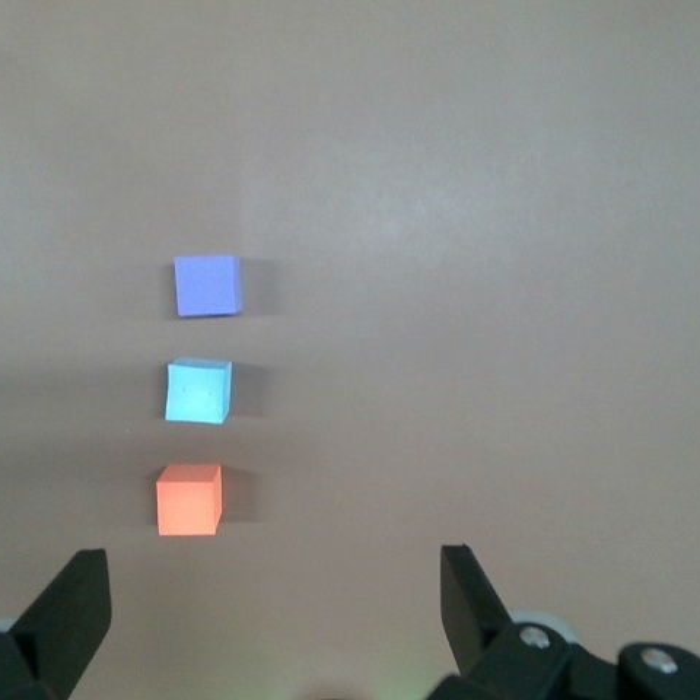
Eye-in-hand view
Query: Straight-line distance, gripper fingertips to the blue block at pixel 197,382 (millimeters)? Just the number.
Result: 442
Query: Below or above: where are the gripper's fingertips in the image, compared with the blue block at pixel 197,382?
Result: below
